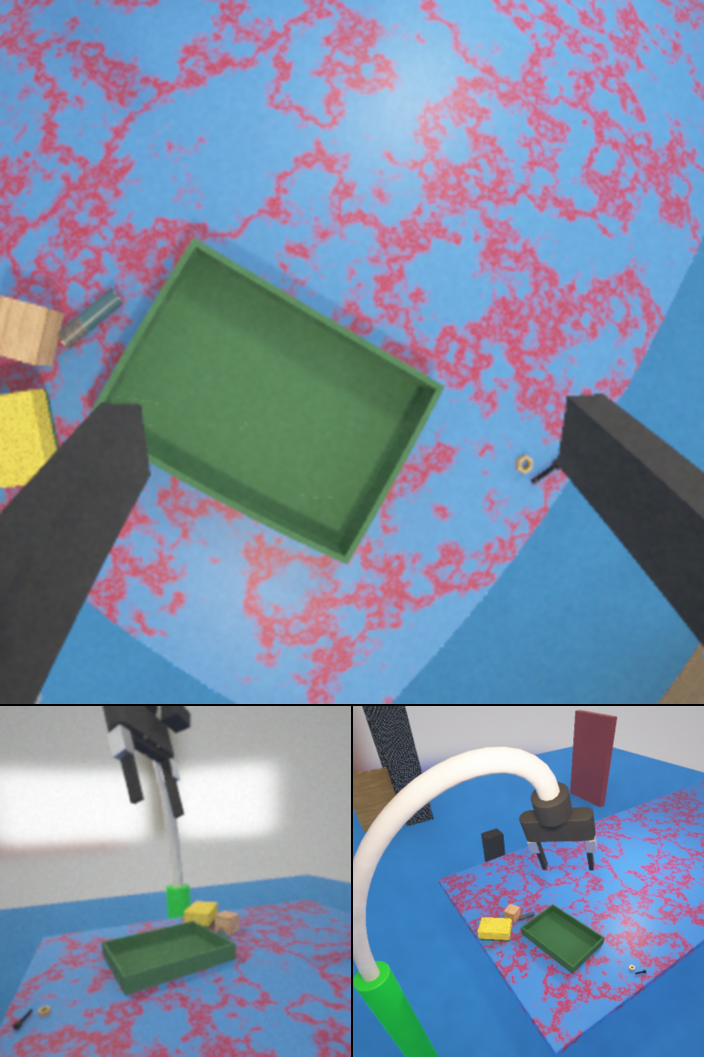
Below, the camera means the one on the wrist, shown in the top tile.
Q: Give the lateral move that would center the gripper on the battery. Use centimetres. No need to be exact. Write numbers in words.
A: left: sixteen centimetres
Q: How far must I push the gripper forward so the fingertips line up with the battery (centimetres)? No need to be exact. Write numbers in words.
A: twenty-two centimetres
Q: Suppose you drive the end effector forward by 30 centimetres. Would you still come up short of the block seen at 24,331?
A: no
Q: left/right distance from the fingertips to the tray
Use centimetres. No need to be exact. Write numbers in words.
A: left: four centimetres
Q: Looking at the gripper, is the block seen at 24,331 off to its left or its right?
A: left
